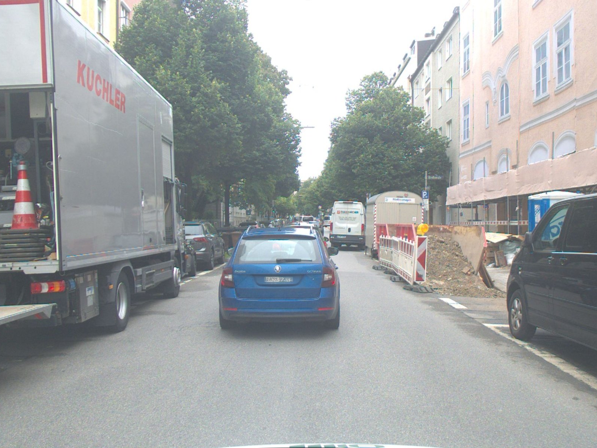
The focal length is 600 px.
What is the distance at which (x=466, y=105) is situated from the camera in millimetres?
31817

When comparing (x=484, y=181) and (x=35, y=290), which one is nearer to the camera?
(x=35, y=290)

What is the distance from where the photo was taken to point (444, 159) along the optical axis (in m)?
42.0

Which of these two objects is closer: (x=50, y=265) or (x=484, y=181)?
(x=50, y=265)

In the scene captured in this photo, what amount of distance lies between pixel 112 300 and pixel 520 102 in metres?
20.0

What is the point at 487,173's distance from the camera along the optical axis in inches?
1109

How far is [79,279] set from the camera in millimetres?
7352

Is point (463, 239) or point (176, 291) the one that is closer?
point (176, 291)

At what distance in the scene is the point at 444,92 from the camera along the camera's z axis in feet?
143

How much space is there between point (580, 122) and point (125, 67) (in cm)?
1466

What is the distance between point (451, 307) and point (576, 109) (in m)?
10.3

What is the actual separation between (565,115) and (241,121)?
12.3m

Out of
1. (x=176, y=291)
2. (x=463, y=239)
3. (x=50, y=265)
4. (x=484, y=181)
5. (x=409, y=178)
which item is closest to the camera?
(x=50, y=265)

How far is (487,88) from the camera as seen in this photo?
28.1 metres

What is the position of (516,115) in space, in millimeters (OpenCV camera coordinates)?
(8820, -4195, 24301)

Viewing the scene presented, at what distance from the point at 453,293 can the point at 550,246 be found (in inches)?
230

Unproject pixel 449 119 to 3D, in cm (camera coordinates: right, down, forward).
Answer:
(1047, -691, 4170)

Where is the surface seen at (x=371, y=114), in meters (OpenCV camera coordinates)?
(4.79, -6.85, 39.43)

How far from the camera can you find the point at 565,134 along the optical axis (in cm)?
1952

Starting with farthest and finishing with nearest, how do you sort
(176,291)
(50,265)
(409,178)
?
(409,178) > (176,291) > (50,265)

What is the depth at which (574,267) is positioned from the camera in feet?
22.2

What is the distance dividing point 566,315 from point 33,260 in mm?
5953

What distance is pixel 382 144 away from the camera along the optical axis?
1536 inches
